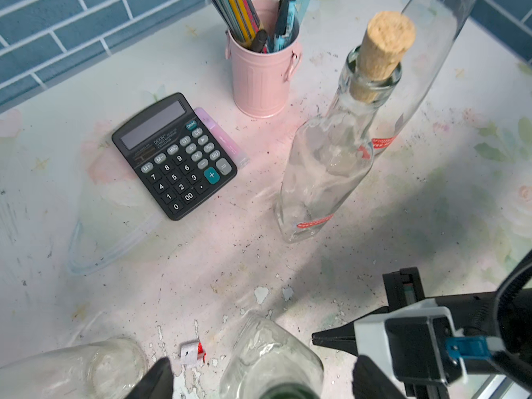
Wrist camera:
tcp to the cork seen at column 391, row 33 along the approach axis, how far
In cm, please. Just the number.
7.8
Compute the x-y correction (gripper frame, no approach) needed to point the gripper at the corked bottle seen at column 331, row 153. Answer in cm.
4.9 right, 3.5 up
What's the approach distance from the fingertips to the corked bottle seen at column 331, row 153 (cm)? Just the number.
12.4
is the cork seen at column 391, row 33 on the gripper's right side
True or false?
true
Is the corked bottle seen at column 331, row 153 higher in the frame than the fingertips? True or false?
true
